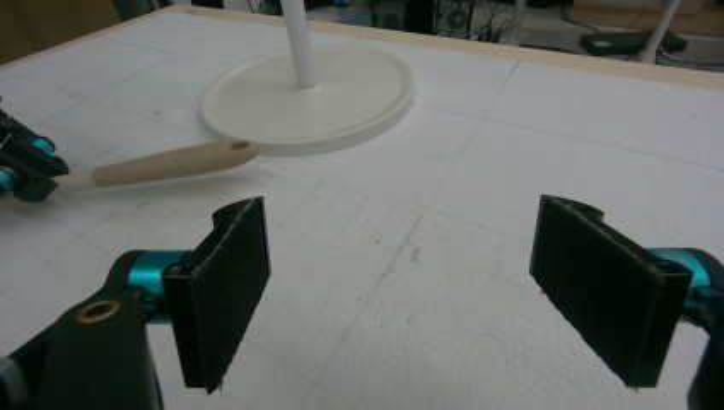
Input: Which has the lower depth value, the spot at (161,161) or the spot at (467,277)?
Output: The closer one is the spot at (467,277).
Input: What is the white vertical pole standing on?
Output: The pole is standing on a round, off-white base.
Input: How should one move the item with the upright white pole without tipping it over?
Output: Keep it upright and support its base.
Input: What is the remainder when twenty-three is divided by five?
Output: The remainder is three.
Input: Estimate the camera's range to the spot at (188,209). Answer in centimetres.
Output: The spot at (188,209) sits about 26.1 cm away.
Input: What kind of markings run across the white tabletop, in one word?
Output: Lines
